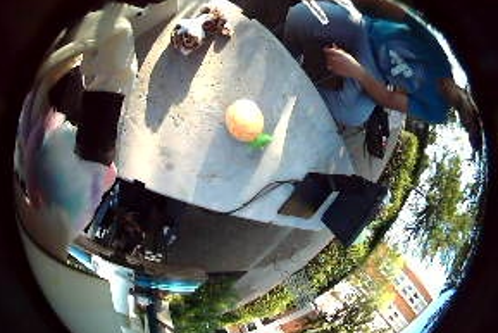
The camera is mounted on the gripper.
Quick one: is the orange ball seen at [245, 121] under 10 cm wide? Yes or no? yes
